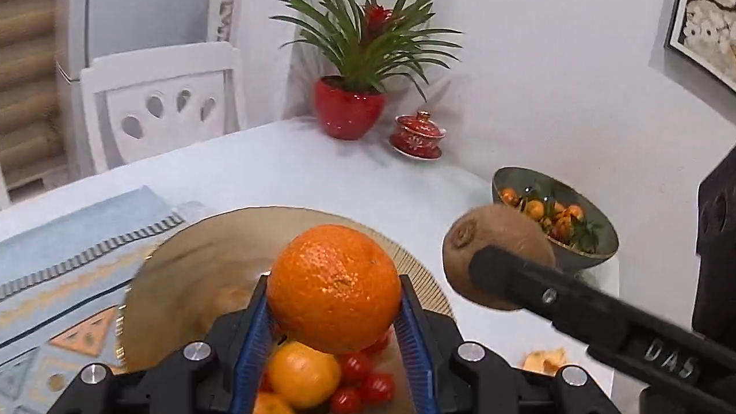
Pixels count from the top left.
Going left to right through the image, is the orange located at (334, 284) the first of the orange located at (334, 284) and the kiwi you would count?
yes

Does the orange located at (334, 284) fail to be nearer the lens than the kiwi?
no

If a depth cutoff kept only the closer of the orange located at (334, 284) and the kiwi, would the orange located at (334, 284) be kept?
yes

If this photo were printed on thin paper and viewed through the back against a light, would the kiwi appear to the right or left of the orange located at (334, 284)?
left

